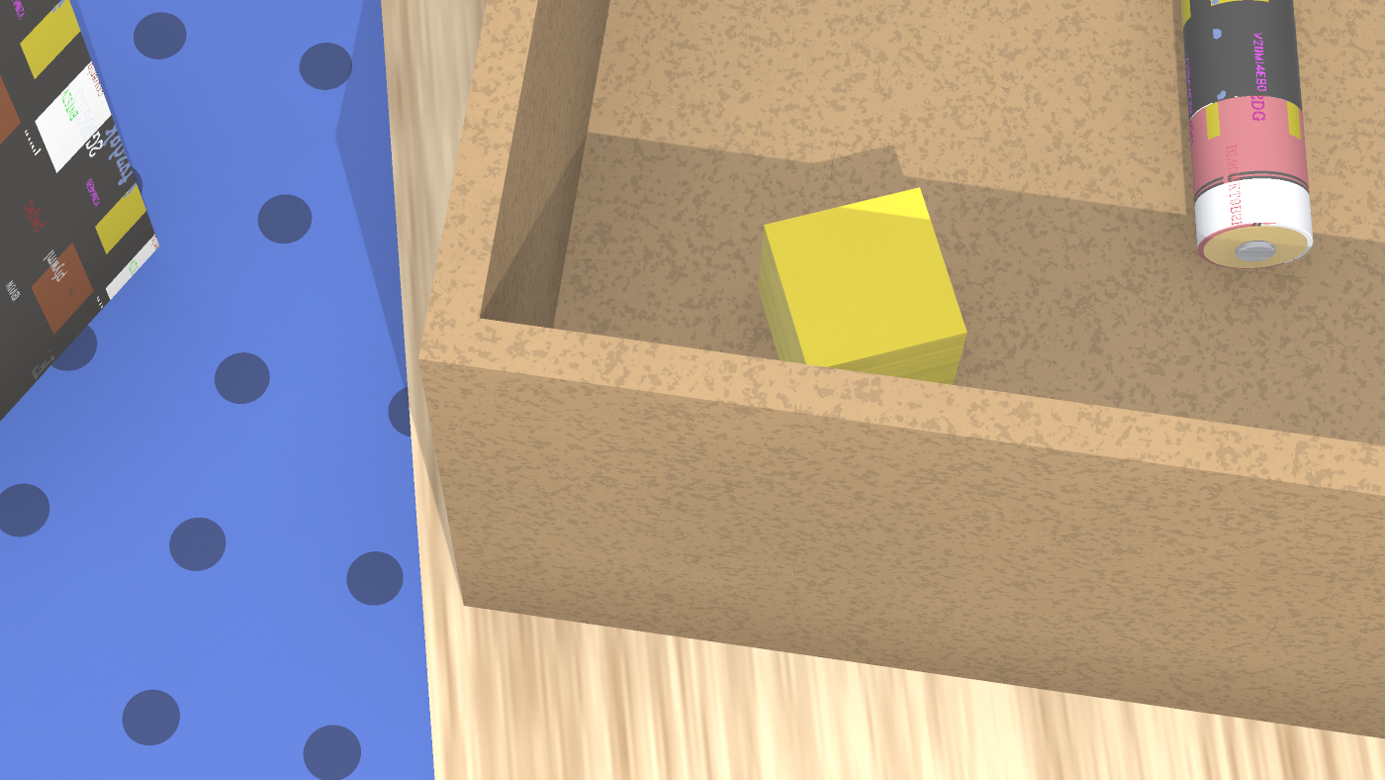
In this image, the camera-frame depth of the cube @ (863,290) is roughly 52.9 cm.
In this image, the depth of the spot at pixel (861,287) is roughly 52.9 cm.
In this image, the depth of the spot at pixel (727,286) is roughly 56.0 cm.
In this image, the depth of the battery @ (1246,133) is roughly 55.1 cm.
